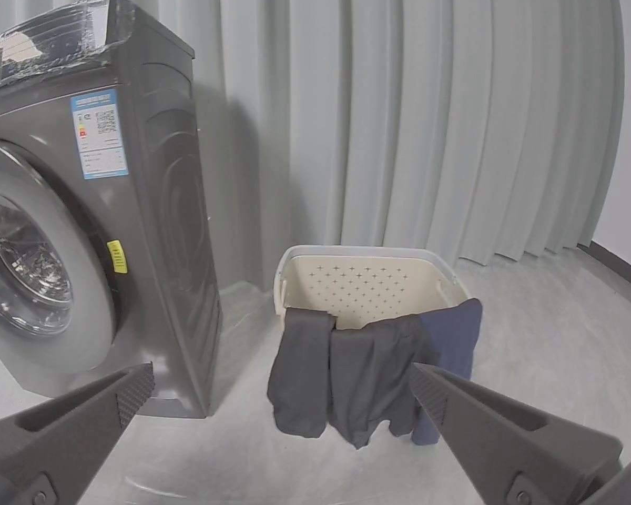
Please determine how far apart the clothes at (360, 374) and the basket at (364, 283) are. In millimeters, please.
280
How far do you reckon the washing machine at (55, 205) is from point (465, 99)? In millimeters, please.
1210
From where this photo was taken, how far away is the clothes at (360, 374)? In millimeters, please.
480
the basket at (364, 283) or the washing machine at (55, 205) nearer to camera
washing machine
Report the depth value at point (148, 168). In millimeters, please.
325
